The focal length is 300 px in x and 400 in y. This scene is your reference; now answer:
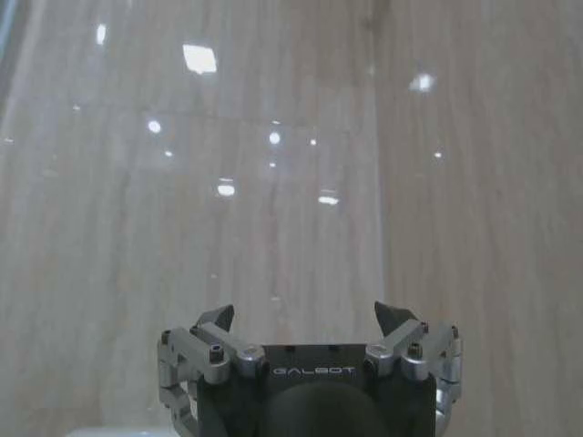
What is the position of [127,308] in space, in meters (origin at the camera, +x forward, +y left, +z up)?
(0.717, 0.410, -0.154)

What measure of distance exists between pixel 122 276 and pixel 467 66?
81.2cm

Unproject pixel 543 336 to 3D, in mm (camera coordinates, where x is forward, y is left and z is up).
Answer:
(326, -277, -94)

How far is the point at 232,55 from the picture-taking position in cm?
92.2

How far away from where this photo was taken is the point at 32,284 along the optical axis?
2.305ft

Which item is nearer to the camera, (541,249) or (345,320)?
(541,249)

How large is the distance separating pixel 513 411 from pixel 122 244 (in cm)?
82.1

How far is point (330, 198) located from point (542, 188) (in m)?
0.535

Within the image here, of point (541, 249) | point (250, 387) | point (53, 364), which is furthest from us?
point (53, 364)

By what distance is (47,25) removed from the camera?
875 millimetres

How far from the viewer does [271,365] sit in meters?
0.122

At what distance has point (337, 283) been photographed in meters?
0.779

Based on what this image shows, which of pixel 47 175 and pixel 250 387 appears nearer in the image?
pixel 250 387

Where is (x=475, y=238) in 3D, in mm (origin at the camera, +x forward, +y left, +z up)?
(445, -274, -16)

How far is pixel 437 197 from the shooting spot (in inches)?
21.80

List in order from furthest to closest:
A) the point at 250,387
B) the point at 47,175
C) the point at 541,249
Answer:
the point at 47,175 → the point at 541,249 → the point at 250,387

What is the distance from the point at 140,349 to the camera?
699 mm

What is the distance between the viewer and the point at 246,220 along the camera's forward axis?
31.62 inches

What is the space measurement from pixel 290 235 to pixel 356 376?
27.13 inches

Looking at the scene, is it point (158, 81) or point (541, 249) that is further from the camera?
point (158, 81)

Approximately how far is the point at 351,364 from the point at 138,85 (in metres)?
0.954

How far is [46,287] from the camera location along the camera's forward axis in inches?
27.72

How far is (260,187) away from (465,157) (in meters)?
0.515
